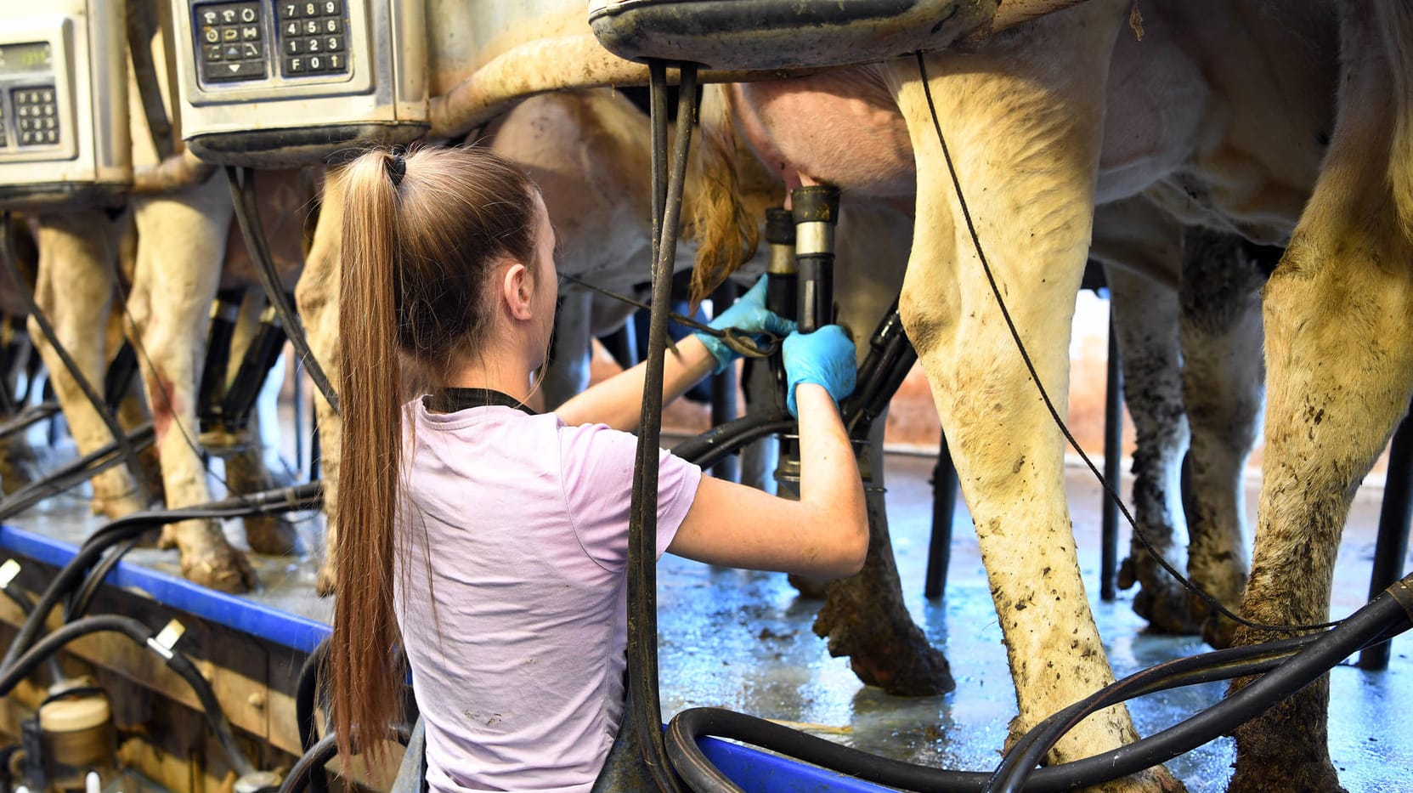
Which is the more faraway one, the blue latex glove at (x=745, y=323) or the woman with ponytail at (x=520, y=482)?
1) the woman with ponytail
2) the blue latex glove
2) the blue latex glove
